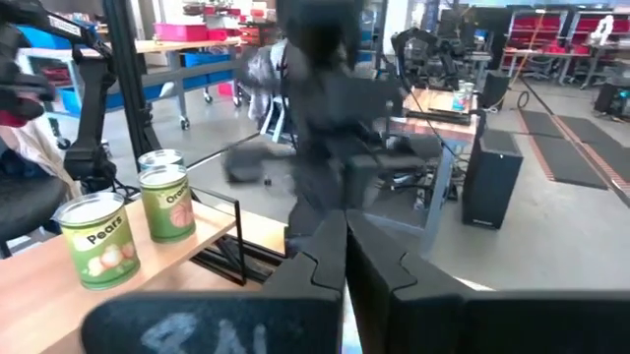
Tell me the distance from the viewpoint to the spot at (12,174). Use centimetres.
About 121.8 centimetres from the camera.
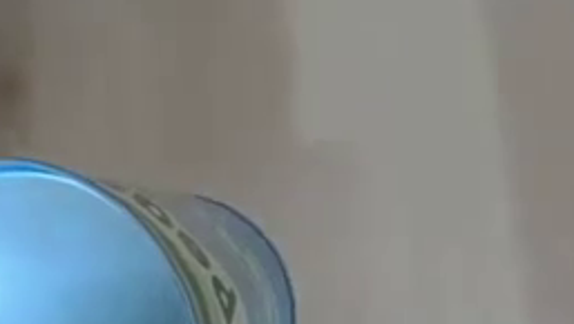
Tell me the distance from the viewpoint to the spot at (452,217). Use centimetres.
About 35.9 centimetres from the camera.
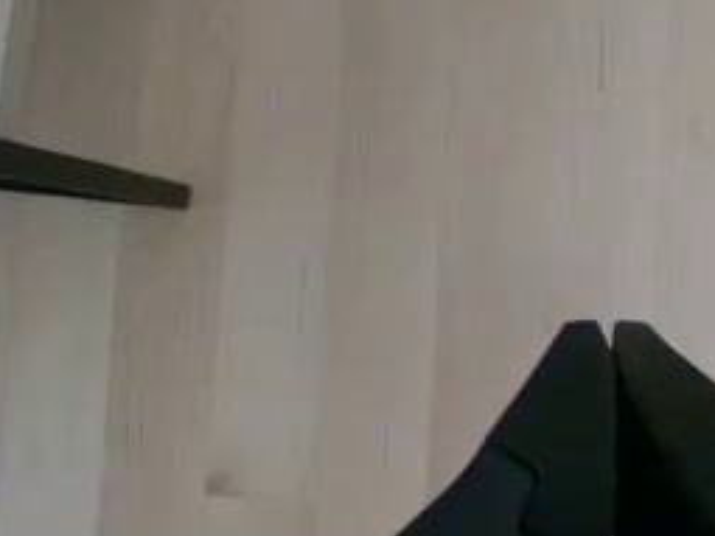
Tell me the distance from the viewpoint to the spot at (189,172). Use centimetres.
About 41.3 centimetres from the camera.
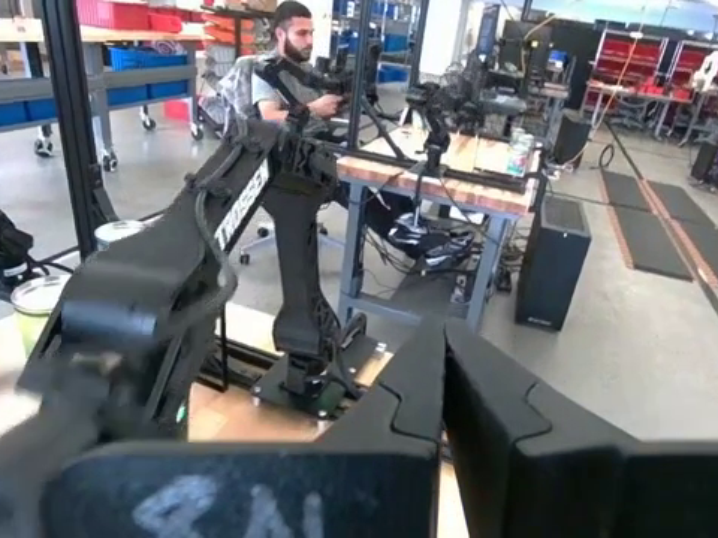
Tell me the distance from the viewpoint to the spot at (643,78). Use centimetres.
About 555.4 centimetres from the camera.
